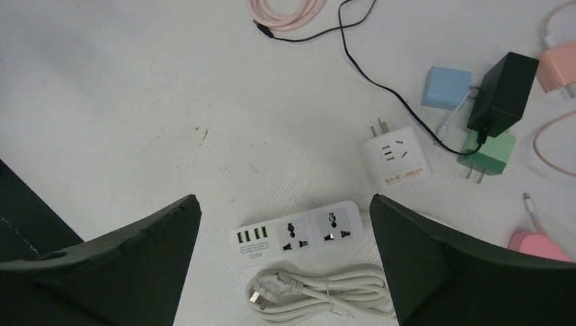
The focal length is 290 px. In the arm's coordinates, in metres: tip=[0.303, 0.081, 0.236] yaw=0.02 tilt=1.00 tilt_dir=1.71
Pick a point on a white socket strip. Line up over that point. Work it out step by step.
White socket strip: at (325, 227)
Spot straight below the gripper: (321, 199)
Offset right in the image ≈ 0.006 m
Offset up in the image ≈ -0.032 m
Image right, in the arm's axes = (cos(yaw), sin(yaw)) = (cos(0.02), sin(0.02)) = (1.000, 0.020)
Image up, in the arm's axes = (-sin(yaw), cos(yaw)) = (-0.020, 1.000)
Move = offset right × image right + offset up × image up = 0.006 × (1.000, 0.020) + (-0.032) × (-0.020, 1.000) = (0.007, -0.032) m
Goal = tip + move = (0.303, 0.081) + (0.007, -0.032) = (0.310, 0.049) m
Distance to move = √(0.007² + (-0.032)²) = 0.033 m
Already lined up (within 0.02 m)? 0.033 ≥ 0.02, so no
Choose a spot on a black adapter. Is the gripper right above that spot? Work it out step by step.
Black adapter: at (498, 108)
Spot straight below the gripper: (321, 199)
Offset right in the image ≈ 0.177 m
Offset up in the image ≈ 0.085 m
Image right, in the arm's axes = (cos(yaw), sin(yaw)) = (cos(0.02), sin(0.02)) = (1.000, 0.020)
Image up, in the arm's axes = (-sin(yaw), cos(yaw)) = (-0.020, 1.000)
Move = offset right × image right + offset up × image up = 0.177 × (1.000, 0.020) + 0.085 × (-0.020, 1.000) = (0.175, 0.089) m
Goal = tip + move = (0.303, 0.081) + (0.175, 0.089) = (0.478, 0.170) m
Distance to move = √(0.175² + 0.089²) = 0.196 m
Lined up (within 0.02 m)? 0.196 ≥ 0.02, so no
